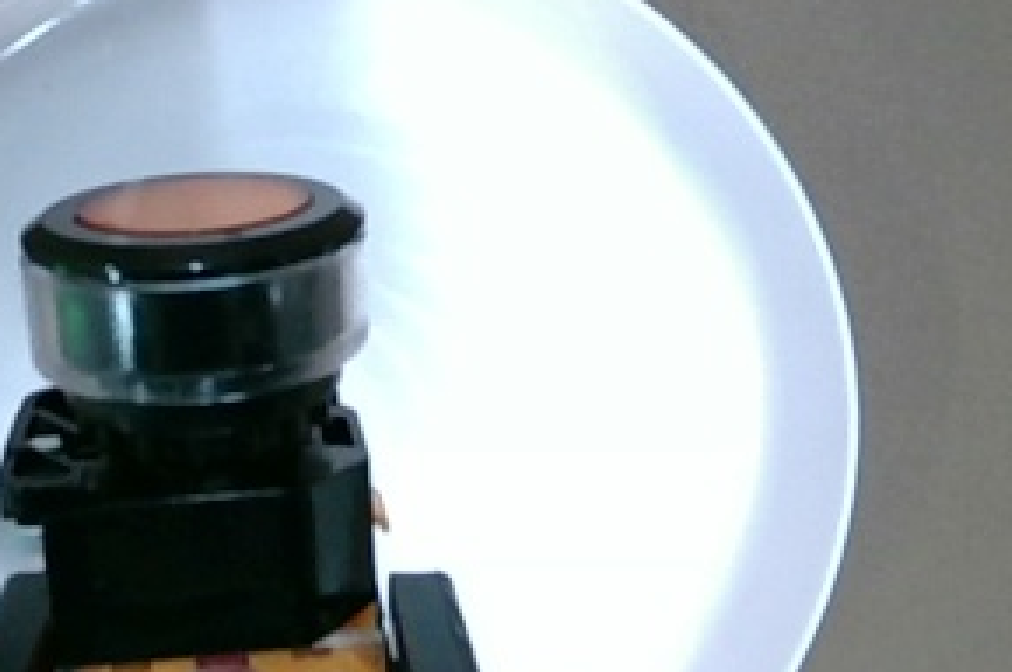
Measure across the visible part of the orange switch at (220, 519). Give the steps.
Actual size ≈ 3.1 cm
Opposite edges: (42, 531), (371, 510)
Size in the image = √((371 - 42)² + (531 - 510)²) = 330 px
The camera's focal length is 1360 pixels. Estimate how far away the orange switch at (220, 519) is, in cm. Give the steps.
Depth = focal length × actual size / size in the image = 1360 × 3.1 / 330 = 12.8 cm
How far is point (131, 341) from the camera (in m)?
0.12
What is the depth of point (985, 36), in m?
0.23
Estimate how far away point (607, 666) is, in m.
0.24
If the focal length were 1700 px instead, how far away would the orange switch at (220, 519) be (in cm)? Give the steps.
Depth = focal length × actual size / size in the image = 1700 × 3.1 / 330 = 16.0 cm
